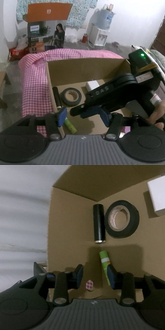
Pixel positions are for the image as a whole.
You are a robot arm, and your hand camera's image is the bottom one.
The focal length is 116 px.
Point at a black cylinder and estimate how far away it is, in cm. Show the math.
Location: (99, 225)
Opposite edges: (98, 203), (100, 243)
Size in the image = √((100 - 98)² + (243 - 203)²) = 40 px
Real size ≈ 8.3 cm
Depth = focal length · real size / size in the image = 116 · 8.3 / 40 = 24.1 cm
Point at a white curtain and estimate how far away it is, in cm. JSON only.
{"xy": [8, 207], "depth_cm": 79.6}
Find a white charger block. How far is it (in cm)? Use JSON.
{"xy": [164, 195], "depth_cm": 13.3}
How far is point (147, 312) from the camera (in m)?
0.04
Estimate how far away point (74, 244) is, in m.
0.20
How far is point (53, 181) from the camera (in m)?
1.05
